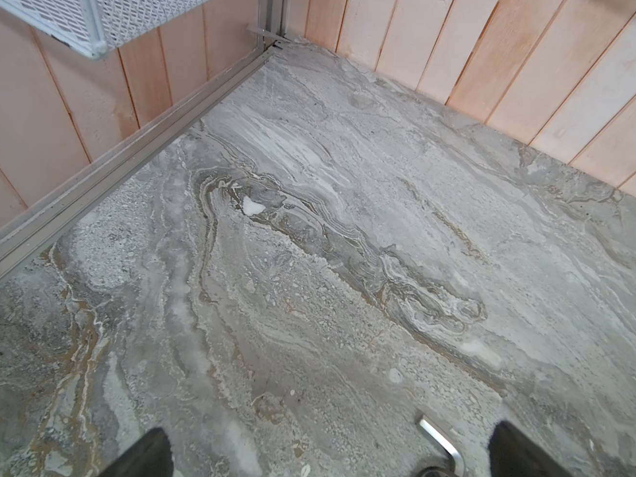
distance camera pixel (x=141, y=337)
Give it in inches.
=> That's 8.8 inches.
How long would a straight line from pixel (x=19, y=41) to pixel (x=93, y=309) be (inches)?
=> Roughly 7.7 inches in a straight line.
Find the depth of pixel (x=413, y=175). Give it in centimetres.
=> The camera is 37.1 centimetres from pixel (x=413, y=175).
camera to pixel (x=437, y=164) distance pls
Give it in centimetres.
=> Estimated at 39.0 centimetres.
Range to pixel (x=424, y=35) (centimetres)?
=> The camera is 46.2 centimetres from pixel (x=424, y=35).
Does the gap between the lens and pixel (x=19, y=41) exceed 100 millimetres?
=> yes
